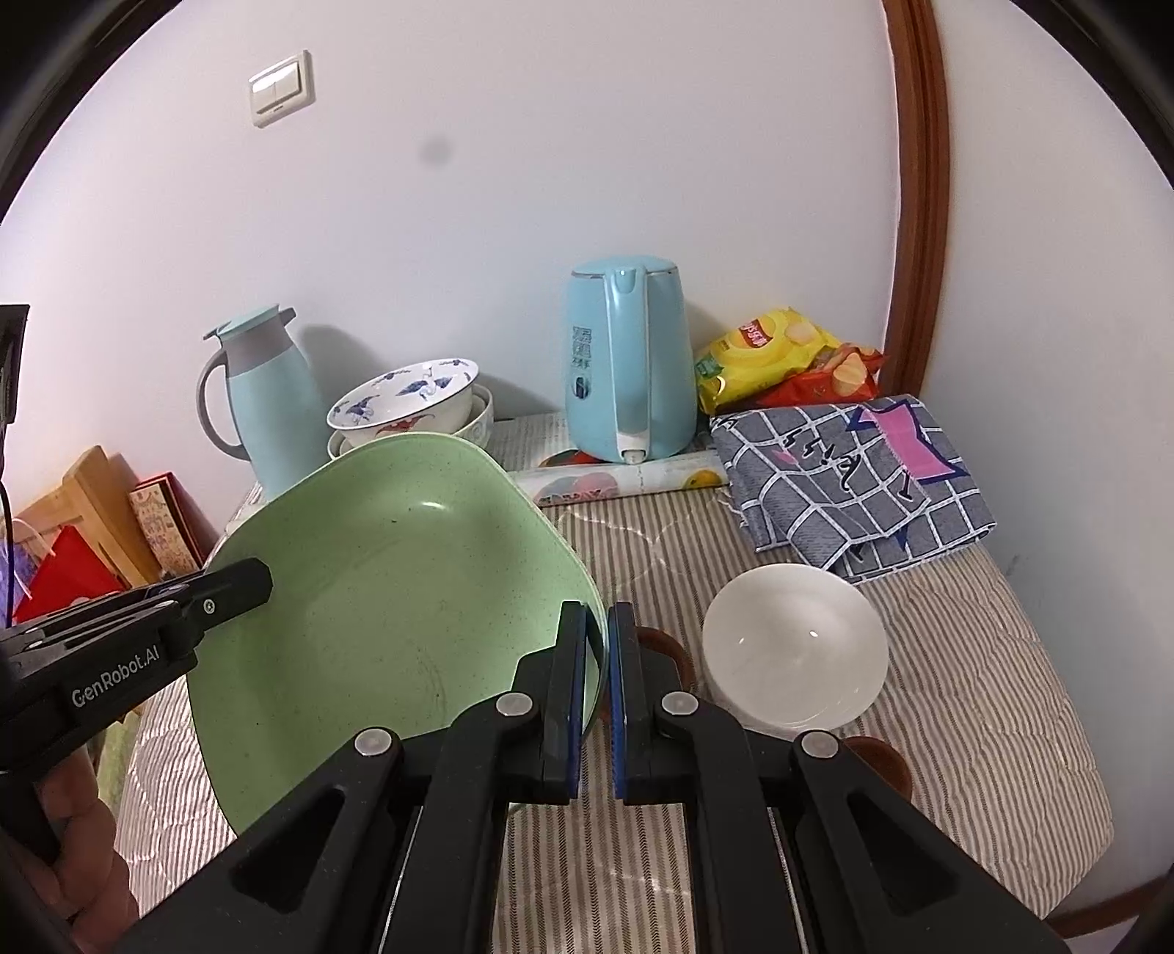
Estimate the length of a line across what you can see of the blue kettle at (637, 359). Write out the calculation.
Real span ≈ 12.9 cm
Edges: (567, 363), (692, 357)
Span in the image = √((692 − 567)² + (363 − 357)²) = 125 px
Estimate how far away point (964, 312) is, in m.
0.418
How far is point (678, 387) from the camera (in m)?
0.444
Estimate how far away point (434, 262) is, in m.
0.466
